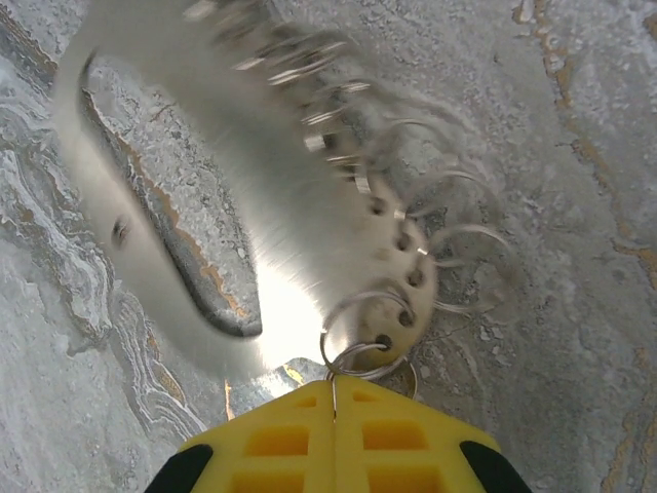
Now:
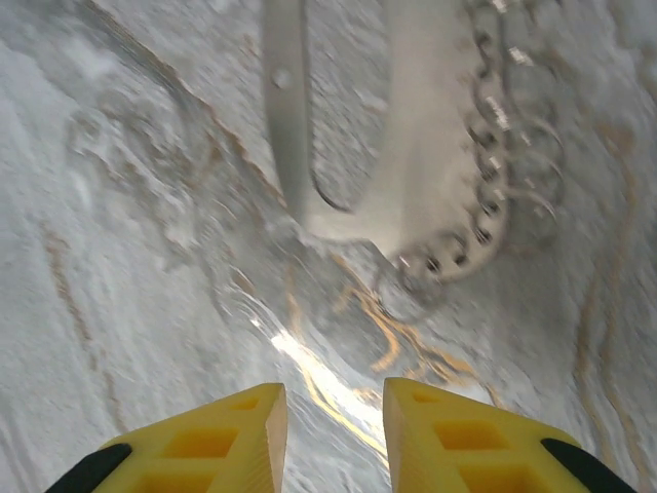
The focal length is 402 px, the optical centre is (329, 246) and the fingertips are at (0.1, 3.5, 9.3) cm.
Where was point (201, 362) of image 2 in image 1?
[111, 474]
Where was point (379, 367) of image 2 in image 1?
out of view
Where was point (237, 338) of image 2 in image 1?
[159, 452]
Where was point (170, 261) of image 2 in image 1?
[76, 342]
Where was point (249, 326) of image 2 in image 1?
[176, 439]
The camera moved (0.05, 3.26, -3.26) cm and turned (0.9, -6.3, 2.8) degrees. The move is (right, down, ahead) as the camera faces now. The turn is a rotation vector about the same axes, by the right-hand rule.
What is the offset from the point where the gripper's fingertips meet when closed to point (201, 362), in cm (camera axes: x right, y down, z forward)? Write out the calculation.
In image 1: (111, 474)
Lens distortion: small
Without the rotation = (111, 474) rotated by (-0.9, 6.3, -2.8) degrees = (174, 480)
Shift in y = 480 - 362 = 118 px
Pixels from centre = 480 - 246 = 234 px
Depth = (focal length · move down - pixels from centre · move ahead) / shift = (402 · 3.26 - 234 · (-3.26)) / 118 = (1310.52 - (-762.84)) / 118 = 2073.36 / 118 = 17.6 cm
Right of the camera = (x - centre x) · depth / focal length = (201 - 329) · 17.6 / 402 = -5.6 cm
Down from the camera = (y - centre y) · depth / focal length = (362 - 246) · 17.6 / 402 = 5.1 cm
From the fingertips = (right, down, depth) - fingertips = (-5.6, 5.1, 17.6) - (0.1, 3.5, 9.3) = (-5.7, 1.6, 8.3) cm
Is that point where the fingertips would close? no
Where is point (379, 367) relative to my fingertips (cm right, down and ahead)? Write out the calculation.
In image 1: out of view, so can't triangulate
Estimated depth ≈ 13.9 cm
Right of the camera = (x - centre x) · depth / focal length = (379 - 329) · 13.9 / 402 = 1.7 cm
Down from the camera = (y - centre y) · depth / focal length = (367 - 246) · 13.9 / 402 = 4.2 cm
From the fingertips = (right, down, depth) - fingertips = (1.7, 4.2, 13.9) - (0.1, 3.5, 9.3) = (1.6, 0.7, 4.6) cm
Is that point where the fingertips would close? no
